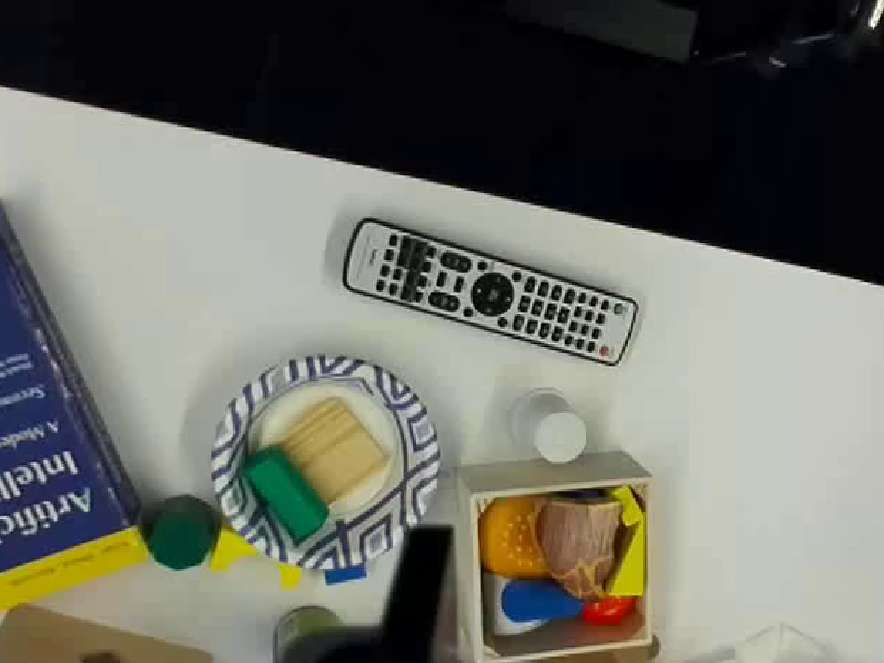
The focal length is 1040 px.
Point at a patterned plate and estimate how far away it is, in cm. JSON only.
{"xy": [406, 431], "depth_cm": 72.8}
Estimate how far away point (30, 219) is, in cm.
65.4
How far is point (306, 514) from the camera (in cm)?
71.5
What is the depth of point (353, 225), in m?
0.704
